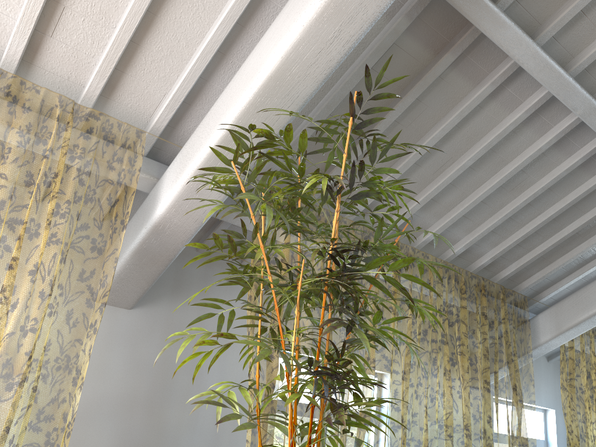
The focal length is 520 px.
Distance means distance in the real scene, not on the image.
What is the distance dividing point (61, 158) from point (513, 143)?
13663 mm

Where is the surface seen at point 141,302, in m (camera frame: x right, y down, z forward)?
(-1.15, 0.58, 3.81)

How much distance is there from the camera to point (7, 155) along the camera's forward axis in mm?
9095

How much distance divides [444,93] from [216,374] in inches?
106

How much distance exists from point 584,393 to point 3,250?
11.6 metres

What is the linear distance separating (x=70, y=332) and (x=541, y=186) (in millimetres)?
7756

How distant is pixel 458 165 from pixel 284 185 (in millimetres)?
1351

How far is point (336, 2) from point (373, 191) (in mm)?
858

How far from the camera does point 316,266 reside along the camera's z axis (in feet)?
29.9

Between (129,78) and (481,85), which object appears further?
(481,85)

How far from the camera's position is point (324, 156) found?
3.74 m

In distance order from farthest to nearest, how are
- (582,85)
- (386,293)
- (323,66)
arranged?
1. (582,85)
2. (323,66)
3. (386,293)

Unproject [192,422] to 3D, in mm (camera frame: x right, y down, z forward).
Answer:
(-789, 1489, 3855)

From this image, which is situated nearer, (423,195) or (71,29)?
(71,29)

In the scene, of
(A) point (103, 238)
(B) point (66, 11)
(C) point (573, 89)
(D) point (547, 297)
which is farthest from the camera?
(A) point (103, 238)

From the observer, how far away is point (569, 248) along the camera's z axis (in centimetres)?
523

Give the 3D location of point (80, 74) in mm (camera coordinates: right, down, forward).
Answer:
(-1249, -852, 2958)

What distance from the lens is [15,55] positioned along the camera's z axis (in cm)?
275

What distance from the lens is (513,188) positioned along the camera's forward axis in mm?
4376

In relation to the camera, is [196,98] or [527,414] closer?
[196,98]

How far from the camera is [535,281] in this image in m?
5.49

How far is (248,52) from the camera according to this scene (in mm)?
3034

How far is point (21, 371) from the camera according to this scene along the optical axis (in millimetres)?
8190
